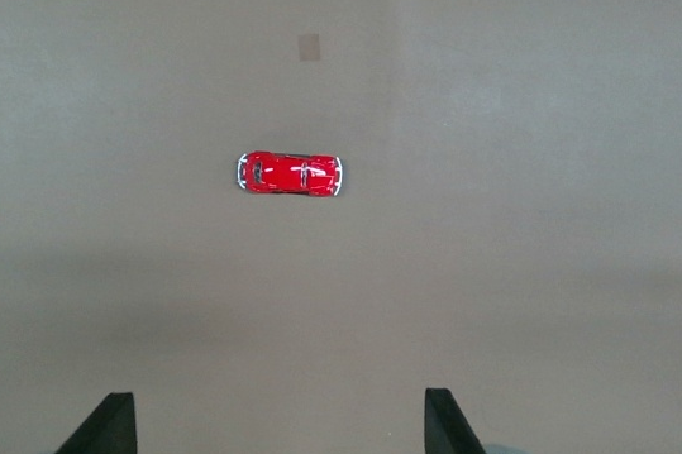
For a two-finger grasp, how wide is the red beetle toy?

A gripper closing on the red beetle toy needs an opening of about 44 millimeters.

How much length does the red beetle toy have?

The longest measurement of the red beetle toy is around 119 millimeters.

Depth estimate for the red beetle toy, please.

The range from the camera to the red beetle toy is 539 millimeters.

